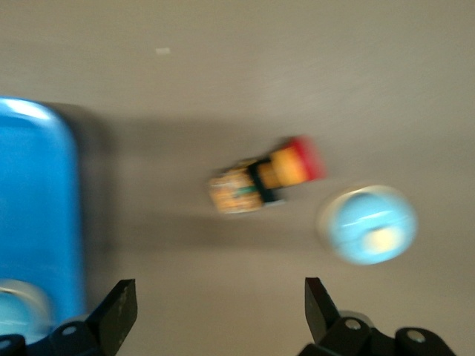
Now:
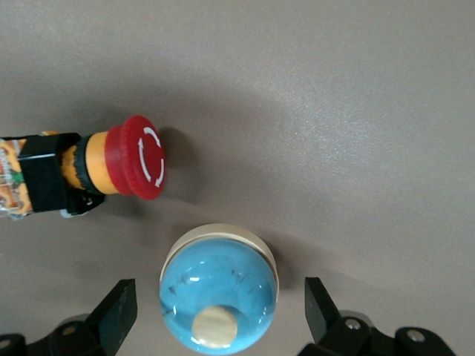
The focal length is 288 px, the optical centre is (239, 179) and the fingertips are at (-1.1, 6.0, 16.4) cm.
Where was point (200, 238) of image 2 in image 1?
[347, 196]
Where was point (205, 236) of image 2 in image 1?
[350, 194]
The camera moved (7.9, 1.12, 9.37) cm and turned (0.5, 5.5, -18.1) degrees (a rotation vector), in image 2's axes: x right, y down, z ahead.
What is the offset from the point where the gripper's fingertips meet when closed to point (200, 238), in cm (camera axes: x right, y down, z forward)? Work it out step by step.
In image 1: (347, 196)
Lens distortion: small
Corrected for the turn = (347, 196) rotated by (-0.5, -5.5, 18.1) degrees = (306, 226)
Parallax in x = 306 − 200 = 106 px
Pixels from centre = 306 − 239 = 67 px
Depth = (focal length × move right − pixels from centre × move ahead) / parallax = (288 × 7.9 − 67 × 9.37) / 106 = (2275.2 − 627.79) / 106 = 1647.41 / 106 = 15.5 cm
Right of the camera = (x − centre x) × depth / focal length = (200 − 239) × 15.5 / 288 = -2.1 cm
Down from the camera = (y − centre y) × depth / focal length = (238 − 179) × 15.5 / 288 = 3.2 cm
Offset = (right, down, depth) − fingertips = (-2.1, 3.2, 15.5) − (-1.1, 6.0, 16.4) = (-1.0, -2.8, -0.9) cm
Between the fingers? no
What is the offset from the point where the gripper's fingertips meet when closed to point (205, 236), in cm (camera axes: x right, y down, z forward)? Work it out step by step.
In image 1: (350, 194)
Lens distortion: small
Corrected for the turn = (350, 194) rotated by (-0.5, -5.5, 18.1) degrees = (310, 225)
Parallax in x = 310 − 205 = 105 px
Pixels from centre = 310 − 239 = 71 px
Depth = (focal length × move right − pixels from centre × move ahead) / parallax = (288 × 7.9 − 71 × 9.37) / 105 = (2275.2 − 665.27) / 105 = 1609.93 / 105 = 15.3 cm
Right of the camera = (x − centre x) × depth / focal length = (205 − 239) × 15.3 / 288 = -1.8 cm
Down from the camera = (y − centre y) × depth / focal length = (236 − 179) × 15.3 / 288 = 3.0 cm
Offset = (right, down, depth) − fingertips = (-1.8, 3.0, 15.3) − (-1.1, 6.0, 16.4) = (-0.7, -3.0, -1.1) cm
Between the fingers? no
